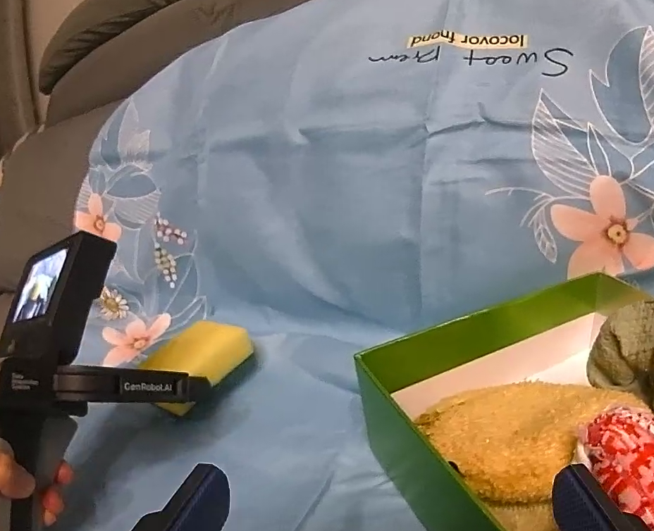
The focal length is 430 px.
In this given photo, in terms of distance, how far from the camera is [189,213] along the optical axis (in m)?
0.493

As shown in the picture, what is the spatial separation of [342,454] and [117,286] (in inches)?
17.32

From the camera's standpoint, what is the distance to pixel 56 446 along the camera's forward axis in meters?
0.182

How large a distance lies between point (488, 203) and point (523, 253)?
0.153 feet

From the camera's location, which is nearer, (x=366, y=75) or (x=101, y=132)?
(x=366, y=75)

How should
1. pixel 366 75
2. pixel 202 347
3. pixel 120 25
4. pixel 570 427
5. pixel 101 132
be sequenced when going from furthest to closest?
pixel 120 25
pixel 101 132
pixel 366 75
pixel 202 347
pixel 570 427

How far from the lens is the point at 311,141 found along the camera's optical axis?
0.398m

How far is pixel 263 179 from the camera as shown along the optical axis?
43.2 cm

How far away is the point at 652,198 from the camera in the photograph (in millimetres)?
237

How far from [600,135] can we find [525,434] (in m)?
0.232

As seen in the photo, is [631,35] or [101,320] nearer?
[631,35]

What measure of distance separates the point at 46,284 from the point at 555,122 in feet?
1.157

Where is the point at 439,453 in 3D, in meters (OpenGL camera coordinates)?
(0.043, -0.073, -0.153)

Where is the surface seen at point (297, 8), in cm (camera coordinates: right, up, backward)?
(-4.2, 28.7, -42.2)

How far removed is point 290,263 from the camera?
43.0cm

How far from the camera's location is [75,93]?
0.843m

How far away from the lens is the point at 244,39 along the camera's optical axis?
1.471 ft

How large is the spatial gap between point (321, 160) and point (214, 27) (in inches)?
17.24

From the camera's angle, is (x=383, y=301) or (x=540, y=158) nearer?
(x=540, y=158)

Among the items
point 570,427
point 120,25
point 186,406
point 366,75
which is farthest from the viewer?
point 120,25

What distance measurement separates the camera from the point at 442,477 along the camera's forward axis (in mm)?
151

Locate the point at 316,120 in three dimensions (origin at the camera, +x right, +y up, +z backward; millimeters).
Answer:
(-13, 137, -393)

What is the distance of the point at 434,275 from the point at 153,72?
0.657 meters
